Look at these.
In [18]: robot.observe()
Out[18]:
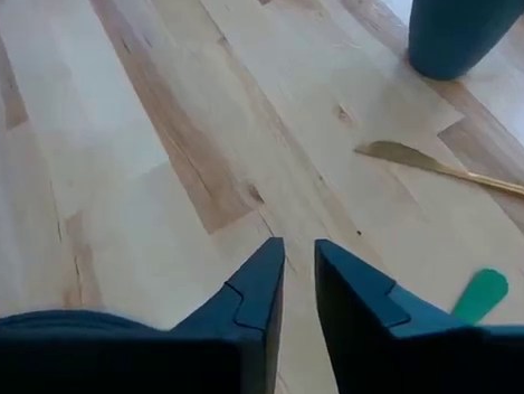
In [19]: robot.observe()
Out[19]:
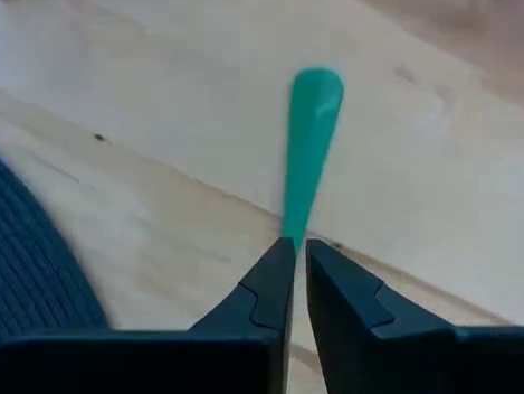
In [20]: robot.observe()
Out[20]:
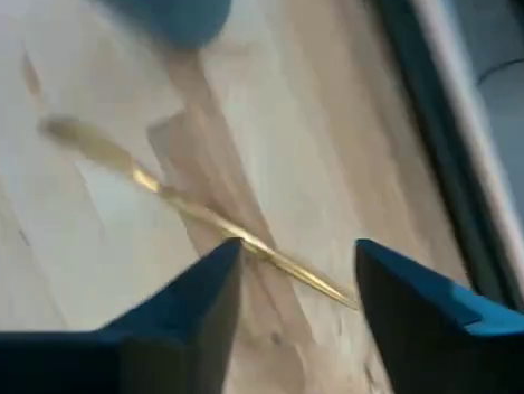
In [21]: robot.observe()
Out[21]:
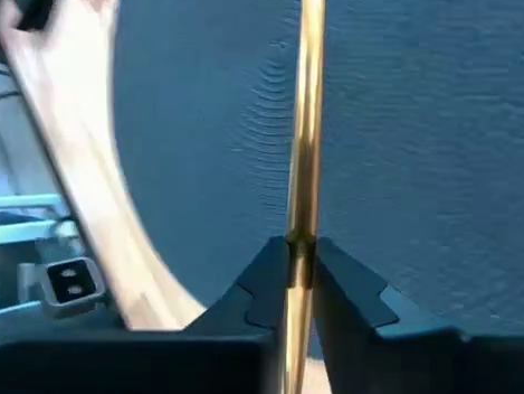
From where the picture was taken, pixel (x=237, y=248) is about 249 millimeters away.
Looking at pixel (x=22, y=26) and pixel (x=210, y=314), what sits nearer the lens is pixel (x=210, y=314).
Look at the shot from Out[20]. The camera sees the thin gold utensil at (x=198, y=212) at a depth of 224 millimeters.
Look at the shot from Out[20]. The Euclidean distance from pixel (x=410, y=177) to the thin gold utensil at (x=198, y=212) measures 133 millimeters.
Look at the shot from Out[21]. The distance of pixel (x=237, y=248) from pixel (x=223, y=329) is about 193 millimeters.
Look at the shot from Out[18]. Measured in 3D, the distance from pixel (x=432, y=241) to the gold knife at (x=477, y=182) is 58 millimeters.
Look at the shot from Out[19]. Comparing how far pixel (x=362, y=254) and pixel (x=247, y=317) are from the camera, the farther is pixel (x=362, y=254).
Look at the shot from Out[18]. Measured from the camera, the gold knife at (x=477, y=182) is 254 millimeters away.
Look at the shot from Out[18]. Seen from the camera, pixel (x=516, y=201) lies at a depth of 245 millimeters.
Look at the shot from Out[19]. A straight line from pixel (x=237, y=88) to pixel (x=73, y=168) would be 74 millimeters long.
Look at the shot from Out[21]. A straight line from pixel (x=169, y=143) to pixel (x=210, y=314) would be 247 millimeters long.
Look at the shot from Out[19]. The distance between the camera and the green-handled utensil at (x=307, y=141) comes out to 146 millimeters.
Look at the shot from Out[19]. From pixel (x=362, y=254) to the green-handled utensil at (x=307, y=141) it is 52 millimeters.
